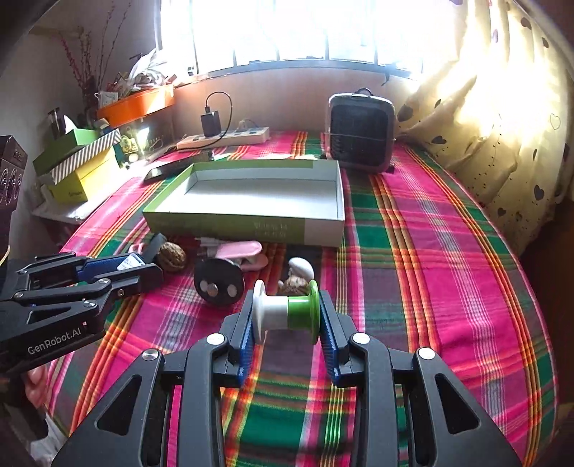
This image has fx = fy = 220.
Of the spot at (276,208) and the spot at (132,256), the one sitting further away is the spot at (276,208).
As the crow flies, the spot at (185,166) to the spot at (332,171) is 29.5 centimetres.
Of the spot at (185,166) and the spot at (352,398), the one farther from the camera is the spot at (185,166).
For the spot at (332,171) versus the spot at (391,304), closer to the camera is the spot at (391,304).
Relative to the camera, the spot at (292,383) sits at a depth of 13.0 centimetres.
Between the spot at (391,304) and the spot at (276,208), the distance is 18.1 centimetres.
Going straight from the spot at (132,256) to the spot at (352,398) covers 19.3 centimetres.
